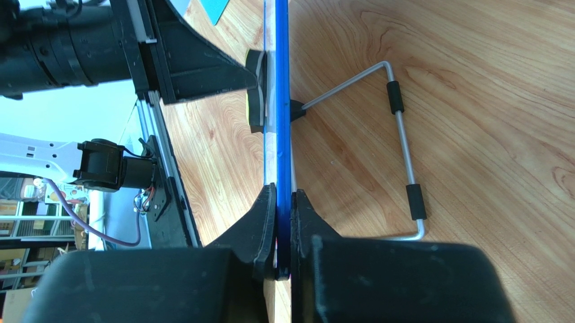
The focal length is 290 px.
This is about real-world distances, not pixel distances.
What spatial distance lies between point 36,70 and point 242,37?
0.294 metres

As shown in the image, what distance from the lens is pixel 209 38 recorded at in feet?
1.743

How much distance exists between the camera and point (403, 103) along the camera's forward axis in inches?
9.40

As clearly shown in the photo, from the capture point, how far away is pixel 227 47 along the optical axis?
18.64 inches

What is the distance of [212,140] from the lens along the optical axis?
464 millimetres

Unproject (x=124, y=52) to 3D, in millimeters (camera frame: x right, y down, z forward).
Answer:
(-118, -80, 213)

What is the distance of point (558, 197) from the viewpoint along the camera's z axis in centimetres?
16.3

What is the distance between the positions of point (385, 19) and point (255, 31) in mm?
213

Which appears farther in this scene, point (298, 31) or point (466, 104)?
point (298, 31)

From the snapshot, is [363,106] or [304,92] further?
[304,92]

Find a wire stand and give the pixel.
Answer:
(402, 144)

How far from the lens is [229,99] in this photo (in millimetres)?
446

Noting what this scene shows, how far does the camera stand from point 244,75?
0.268m

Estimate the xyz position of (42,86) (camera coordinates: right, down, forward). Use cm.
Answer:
(-18.2, -5.6, 21.5)

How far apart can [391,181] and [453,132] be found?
0.059 metres

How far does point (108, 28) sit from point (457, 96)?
259mm

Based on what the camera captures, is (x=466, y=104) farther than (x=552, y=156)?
Yes

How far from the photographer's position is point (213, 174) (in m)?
0.448
